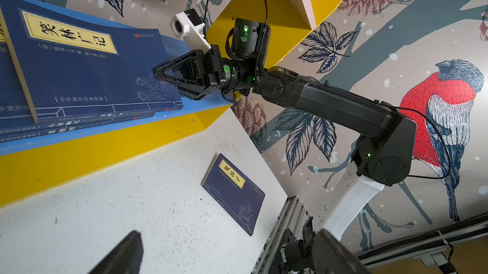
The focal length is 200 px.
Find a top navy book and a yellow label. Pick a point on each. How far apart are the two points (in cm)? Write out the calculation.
Top navy book: at (85, 65), depth ≈ 23.6 cm
Yellow label: at (45, 29), depth ≈ 21.7 cm
Difference in the image plane ≈ 4.3 cm
Depth difference = 23.6 - 21.7 = 1.9 cm
Distance = √(difference in the image plane² + depth difference²) = √(4.3² + 1.9²) = 4.7 cm
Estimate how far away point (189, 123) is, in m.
0.596
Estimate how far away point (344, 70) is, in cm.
70.5
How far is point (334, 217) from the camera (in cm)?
44.7
